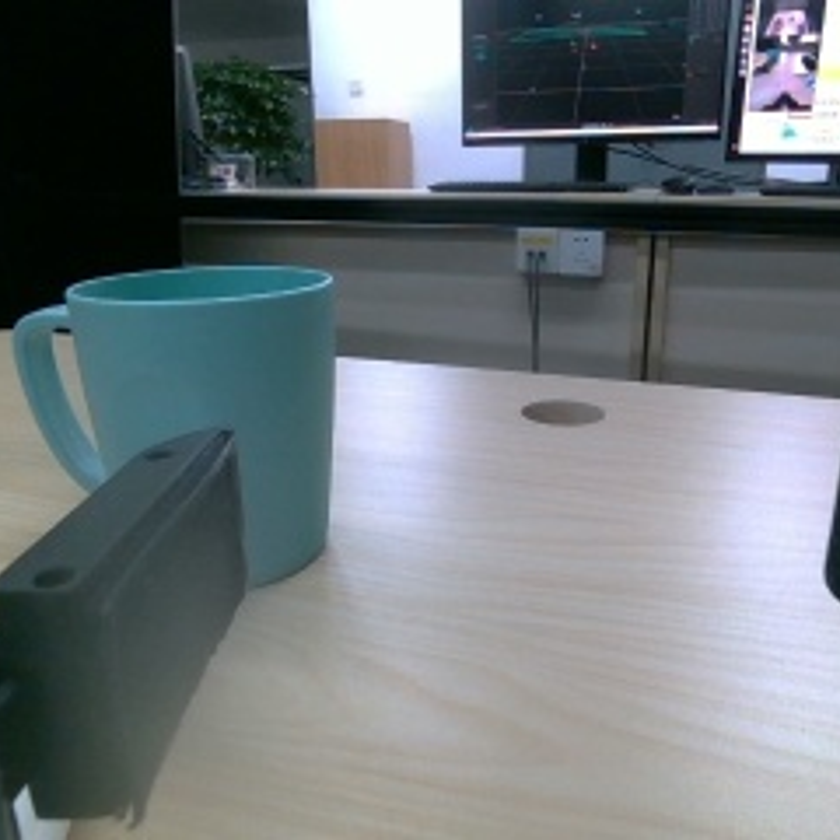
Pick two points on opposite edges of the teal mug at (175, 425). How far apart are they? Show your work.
True size ≈ 10.6 cm
Edges: (40, 425), (330, 425)
Size in the image = 330 − 40 = 290 px
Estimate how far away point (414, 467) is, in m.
0.367
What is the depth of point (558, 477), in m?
0.357
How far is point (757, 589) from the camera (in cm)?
25.9
